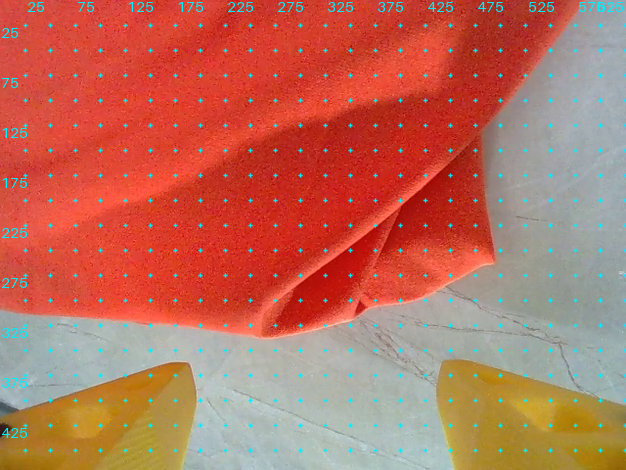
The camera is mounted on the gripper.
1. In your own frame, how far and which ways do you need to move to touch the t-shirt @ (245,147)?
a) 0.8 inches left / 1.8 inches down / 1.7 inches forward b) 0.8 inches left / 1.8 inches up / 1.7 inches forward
b) 0.8 inches left / 1.8 inches up / 1.7 inches forward
